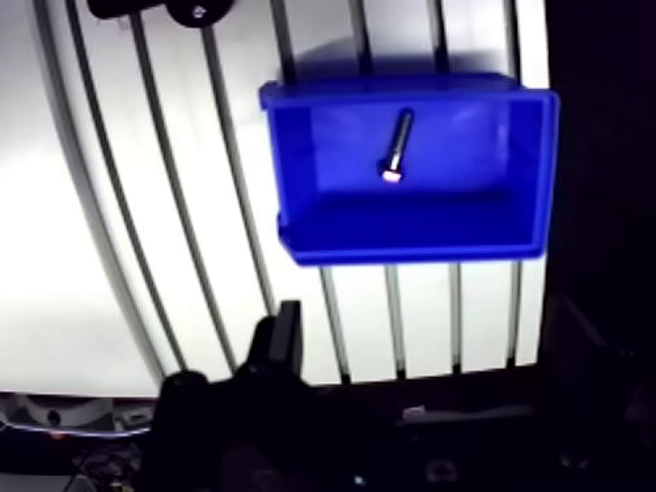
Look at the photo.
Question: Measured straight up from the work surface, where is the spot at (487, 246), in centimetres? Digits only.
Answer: 6.8

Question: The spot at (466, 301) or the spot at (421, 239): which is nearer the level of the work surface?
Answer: spot at (466, 301)

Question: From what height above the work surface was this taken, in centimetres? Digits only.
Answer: 33.3

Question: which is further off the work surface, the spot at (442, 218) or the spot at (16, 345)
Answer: spot at (442, 218)

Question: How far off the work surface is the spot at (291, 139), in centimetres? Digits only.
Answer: 2.3

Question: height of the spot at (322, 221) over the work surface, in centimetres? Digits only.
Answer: 3.0

